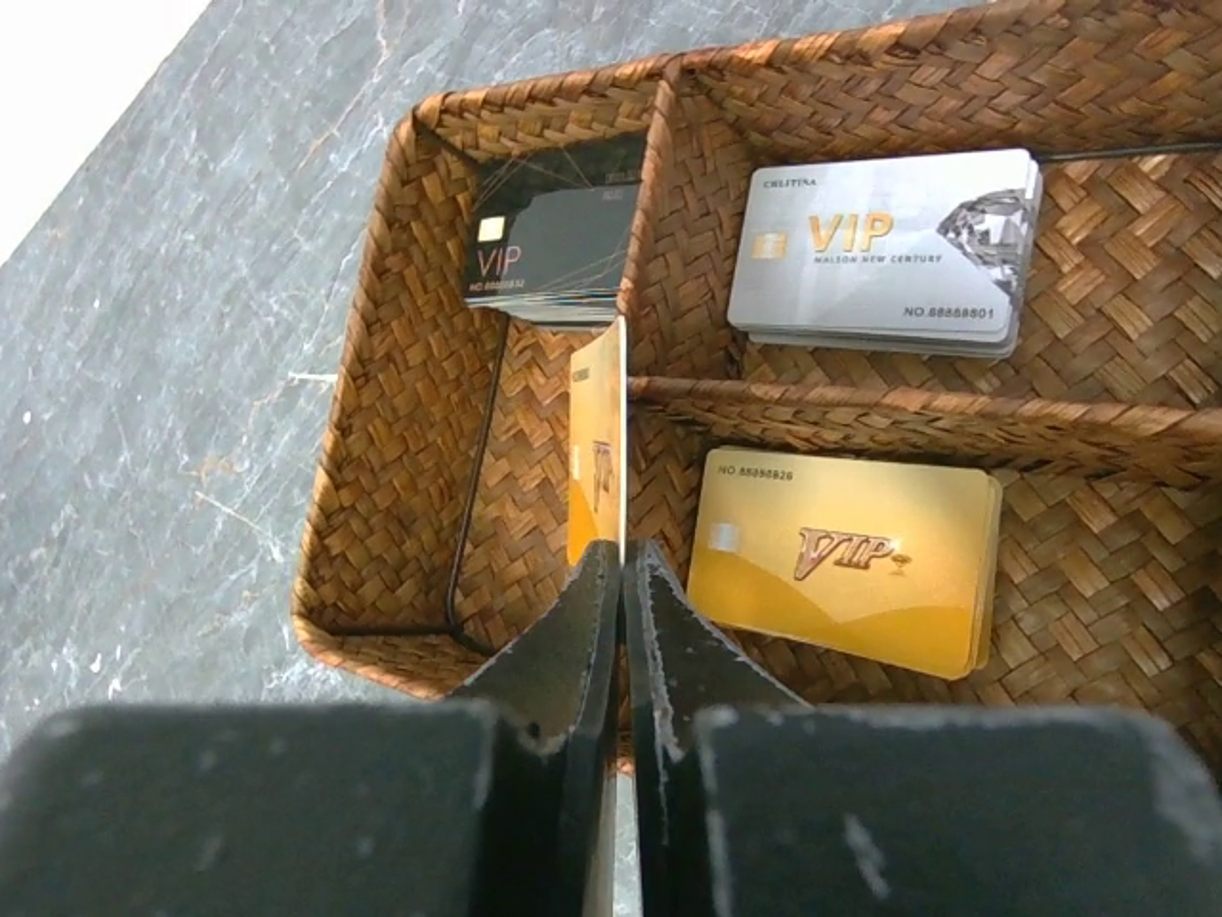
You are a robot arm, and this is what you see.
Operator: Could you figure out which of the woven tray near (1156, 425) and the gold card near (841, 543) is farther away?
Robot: the gold card
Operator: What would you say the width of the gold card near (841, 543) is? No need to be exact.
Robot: around 5 cm
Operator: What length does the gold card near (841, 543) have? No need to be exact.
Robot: around 9 cm
